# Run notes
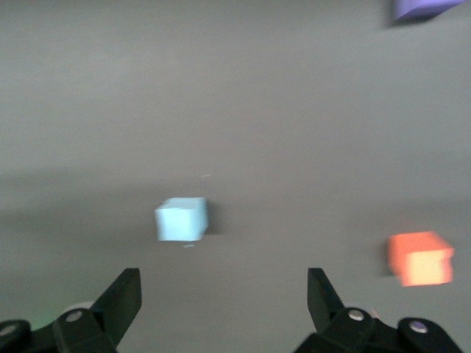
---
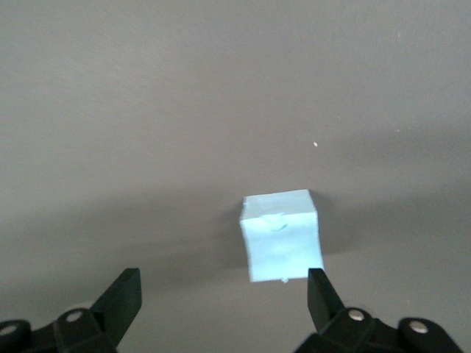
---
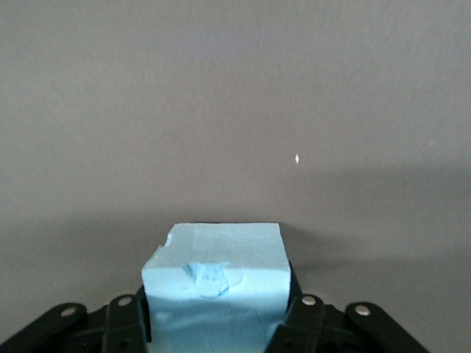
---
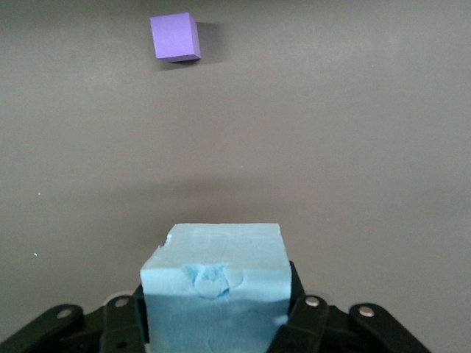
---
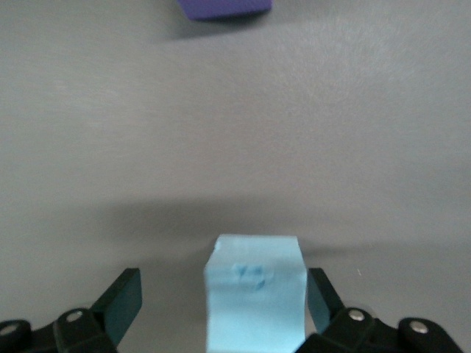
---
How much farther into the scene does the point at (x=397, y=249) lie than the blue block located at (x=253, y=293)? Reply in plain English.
2.1 inches farther.
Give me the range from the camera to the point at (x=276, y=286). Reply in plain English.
I'd estimate 6.7 inches.
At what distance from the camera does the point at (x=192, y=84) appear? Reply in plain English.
8.5 inches or so.
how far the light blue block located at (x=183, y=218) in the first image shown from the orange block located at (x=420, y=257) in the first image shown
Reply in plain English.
Just about 15.4 inches.
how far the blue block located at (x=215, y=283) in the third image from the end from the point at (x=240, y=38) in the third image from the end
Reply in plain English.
I'd say 5.1 inches.
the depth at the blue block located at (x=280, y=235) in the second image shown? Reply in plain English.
About 9.2 inches from the camera.
